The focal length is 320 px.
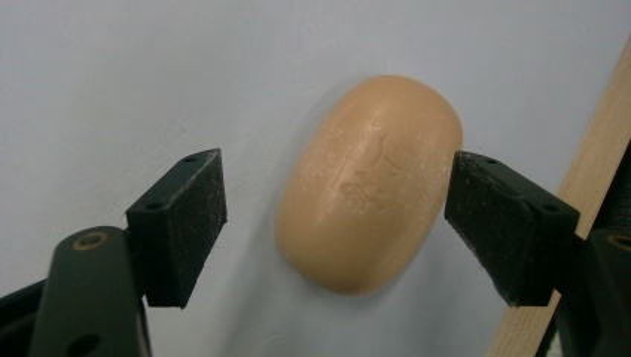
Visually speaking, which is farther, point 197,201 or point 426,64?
point 426,64

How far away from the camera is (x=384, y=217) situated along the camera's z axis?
122mm

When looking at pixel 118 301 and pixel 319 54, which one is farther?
pixel 319 54

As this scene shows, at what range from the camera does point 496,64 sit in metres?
0.154

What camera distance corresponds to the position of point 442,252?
14.3 centimetres

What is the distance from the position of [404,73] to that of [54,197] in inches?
6.79

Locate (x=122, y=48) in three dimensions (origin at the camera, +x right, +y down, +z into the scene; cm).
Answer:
(-9.4, -6.4, 15.7)

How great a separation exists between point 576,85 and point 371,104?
0.106 m

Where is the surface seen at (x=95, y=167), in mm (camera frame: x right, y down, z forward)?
(-102, -5, 148)

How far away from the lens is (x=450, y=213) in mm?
111

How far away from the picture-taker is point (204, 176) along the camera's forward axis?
9.2 cm

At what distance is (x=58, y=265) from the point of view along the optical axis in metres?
0.063

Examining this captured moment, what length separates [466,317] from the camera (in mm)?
139

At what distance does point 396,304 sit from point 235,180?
9.0cm

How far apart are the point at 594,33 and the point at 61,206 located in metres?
0.265

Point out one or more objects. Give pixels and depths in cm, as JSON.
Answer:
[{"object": "soap bar", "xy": [368, 182], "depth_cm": 12.2}]

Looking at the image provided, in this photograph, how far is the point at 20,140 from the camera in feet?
0.494

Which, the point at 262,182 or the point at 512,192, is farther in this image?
the point at 262,182
